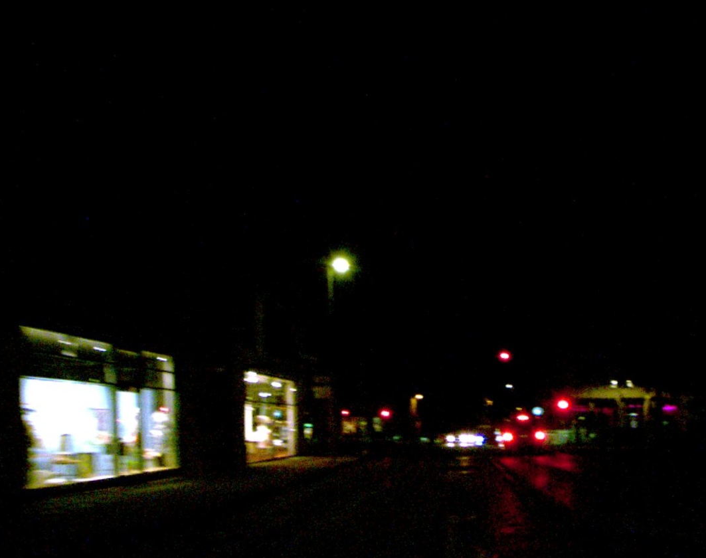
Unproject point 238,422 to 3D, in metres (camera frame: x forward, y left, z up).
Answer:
(21.63, 4.15, -5.03)

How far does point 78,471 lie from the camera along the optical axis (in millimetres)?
13756

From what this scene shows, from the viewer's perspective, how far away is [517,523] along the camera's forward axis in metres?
9.12

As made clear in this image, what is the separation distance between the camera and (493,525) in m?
9.12

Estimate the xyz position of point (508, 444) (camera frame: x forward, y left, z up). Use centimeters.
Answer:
(2834, -762, -786)

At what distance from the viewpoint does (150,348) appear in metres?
16.7

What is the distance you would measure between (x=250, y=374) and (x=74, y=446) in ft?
30.2

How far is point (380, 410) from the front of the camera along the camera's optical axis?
58865 mm

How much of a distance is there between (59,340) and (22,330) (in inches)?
102

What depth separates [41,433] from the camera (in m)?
13.4

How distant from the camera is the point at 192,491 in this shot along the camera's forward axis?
1440 centimetres

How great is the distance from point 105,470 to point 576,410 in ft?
121

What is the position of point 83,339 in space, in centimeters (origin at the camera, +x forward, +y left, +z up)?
(1397, 594, -137)

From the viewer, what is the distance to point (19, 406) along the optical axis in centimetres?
1188

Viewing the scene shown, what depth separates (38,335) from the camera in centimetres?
1377
